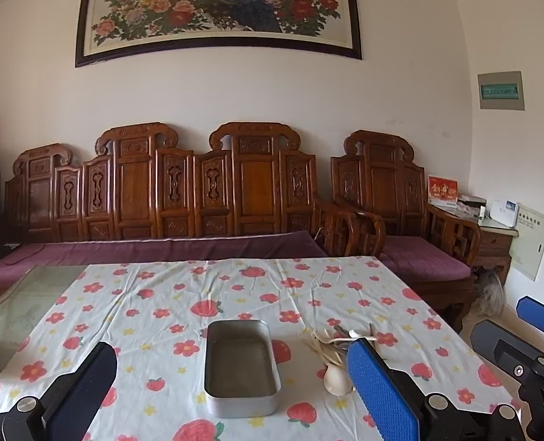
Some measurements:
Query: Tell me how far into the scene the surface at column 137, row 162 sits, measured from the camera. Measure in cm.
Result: Close to 151.5cm.
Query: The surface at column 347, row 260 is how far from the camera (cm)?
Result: Maybe 103.8cm.
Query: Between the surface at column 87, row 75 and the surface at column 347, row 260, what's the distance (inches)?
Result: That's roughly 71.6in.
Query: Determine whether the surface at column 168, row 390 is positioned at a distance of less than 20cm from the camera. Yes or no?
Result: no
